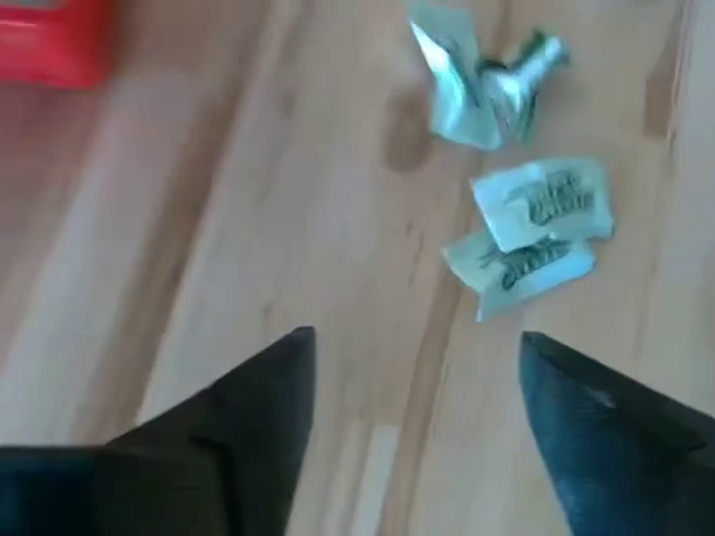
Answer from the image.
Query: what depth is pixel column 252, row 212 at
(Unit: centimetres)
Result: Its depth is about 18.1cm.
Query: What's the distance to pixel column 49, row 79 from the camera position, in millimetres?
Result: I'd estimate 167mm.
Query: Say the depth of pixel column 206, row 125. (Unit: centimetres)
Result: It's roughly 18.3cm from the lens.
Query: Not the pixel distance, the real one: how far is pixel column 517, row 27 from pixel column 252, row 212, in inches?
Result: It comes to 5.6in.
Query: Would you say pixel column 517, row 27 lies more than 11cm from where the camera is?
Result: yes
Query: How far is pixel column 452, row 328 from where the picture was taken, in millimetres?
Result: 185mm or so.
